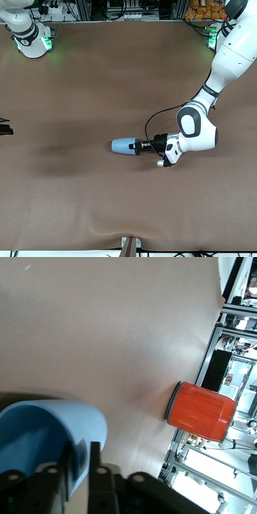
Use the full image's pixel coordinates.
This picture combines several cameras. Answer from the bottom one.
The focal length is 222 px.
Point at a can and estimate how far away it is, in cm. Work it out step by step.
Position in the image: (200, 411)
Edge pixels: (191, 433), (208, 389)
Apparent size = √((208 - 191)² + (433 - 389)²) = 47 px
Physical size ≈ 16.4 cm
Depth = focal length × physical size / apparent size = 222 × 16.4 / 47 = 77.5 cm
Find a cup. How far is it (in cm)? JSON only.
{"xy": [44, 428], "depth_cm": 21.7}
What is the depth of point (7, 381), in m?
0.175
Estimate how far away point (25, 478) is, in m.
0.114
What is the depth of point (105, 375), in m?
0.316
